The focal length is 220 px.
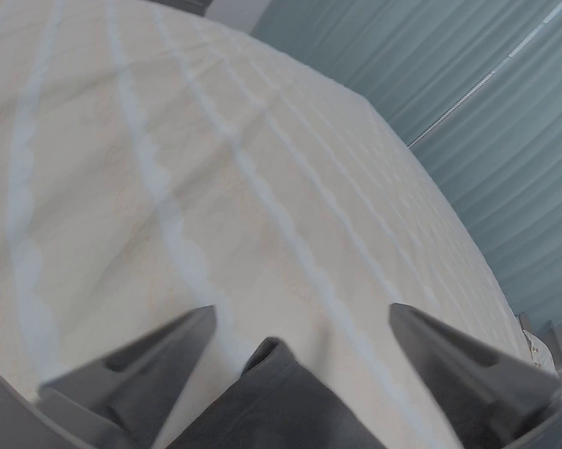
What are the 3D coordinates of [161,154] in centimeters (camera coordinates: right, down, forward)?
(-8.0, -4.4, 13.4)

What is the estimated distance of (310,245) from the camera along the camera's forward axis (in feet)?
0.563

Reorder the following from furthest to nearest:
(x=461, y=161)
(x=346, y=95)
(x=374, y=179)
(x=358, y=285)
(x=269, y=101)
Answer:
1. (x=461, y=161)
2. (x=346, y=95)
3. (x=374, y=179)
4. (x=269, y=101)
5. (x=358, y=285)

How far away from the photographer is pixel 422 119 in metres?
1.007

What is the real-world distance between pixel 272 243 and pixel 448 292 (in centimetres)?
31.7

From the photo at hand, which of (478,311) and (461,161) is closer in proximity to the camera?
(478,311)

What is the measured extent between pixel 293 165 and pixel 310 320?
0.145 metres

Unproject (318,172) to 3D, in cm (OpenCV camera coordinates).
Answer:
(4.1, -5.8, 24.1)

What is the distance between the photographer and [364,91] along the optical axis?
1.164m

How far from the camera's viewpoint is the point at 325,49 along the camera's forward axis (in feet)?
4.000

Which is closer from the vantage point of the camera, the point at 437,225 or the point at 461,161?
the point at 437,225

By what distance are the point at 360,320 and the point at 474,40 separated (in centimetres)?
148.0

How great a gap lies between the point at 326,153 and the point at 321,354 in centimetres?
23.5

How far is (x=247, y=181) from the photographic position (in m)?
0.168

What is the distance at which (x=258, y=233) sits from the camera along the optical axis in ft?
0.489

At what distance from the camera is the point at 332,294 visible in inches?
6.20

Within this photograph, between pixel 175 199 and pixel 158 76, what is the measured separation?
0.140 meters

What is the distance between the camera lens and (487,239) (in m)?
0.954

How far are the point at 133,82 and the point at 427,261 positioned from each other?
41.8 cm

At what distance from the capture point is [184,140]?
5.94 inches

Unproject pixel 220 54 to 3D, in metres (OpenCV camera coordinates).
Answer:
(-0.096, -0.251, 0.273)

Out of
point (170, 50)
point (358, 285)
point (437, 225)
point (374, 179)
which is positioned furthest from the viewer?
point (437, 225)
